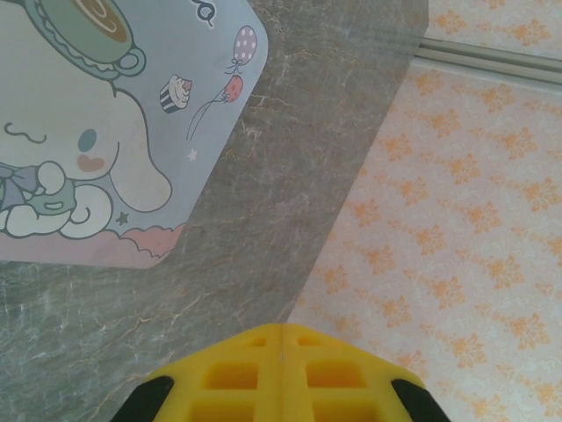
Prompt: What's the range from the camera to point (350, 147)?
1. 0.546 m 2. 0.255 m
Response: 1

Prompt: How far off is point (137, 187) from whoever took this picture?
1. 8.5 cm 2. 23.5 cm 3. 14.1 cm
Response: 3

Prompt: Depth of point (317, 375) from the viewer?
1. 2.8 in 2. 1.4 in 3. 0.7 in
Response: 1

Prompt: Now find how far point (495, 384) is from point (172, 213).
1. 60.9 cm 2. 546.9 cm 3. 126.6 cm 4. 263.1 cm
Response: 1

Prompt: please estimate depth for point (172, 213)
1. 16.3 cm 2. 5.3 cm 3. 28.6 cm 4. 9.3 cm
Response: 1

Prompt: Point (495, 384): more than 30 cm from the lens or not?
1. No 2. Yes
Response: 2

